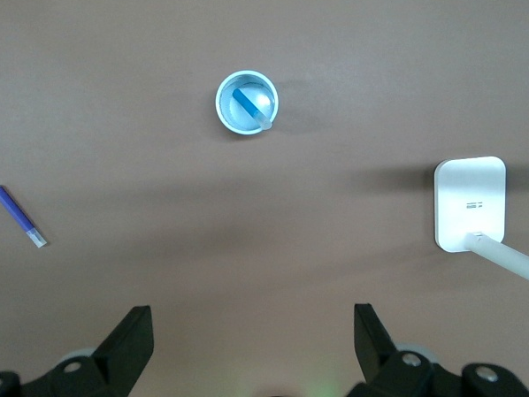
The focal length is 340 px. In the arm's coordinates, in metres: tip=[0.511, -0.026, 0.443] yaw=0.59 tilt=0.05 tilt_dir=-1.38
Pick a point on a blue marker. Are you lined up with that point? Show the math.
Blue marker: at (250, 104)
Spot straight below the gripper: (272, 179)
Error right in the image ~ -0.030 m
Error up in the image ~ 0.124 m
Image right, in the arm's axes = (cos(yaw), sin(yaw)) = (cos(0.59), sin(0.59)) = (0.831, 0.556)
Image up, in the arm's axes = (-sin(yaw), cos(yaw)) = (-0.556, 0.831)
Move = error right * image right + error up * image up = -0.030 * (0.831, 0.556) + 0.124 * (-0.556, 0.831) = (-0.094, 0.086) m
Goal = tip + move = (0.511, -0.026) + (-0.094, 0.086) = (0.417, 0.060) m
Length of the move = sqrt((-0.094)**2 + 0.086**2) = 0.127 m
Lined up (within 0.02 m)? 0.127 >= 0.02, so no
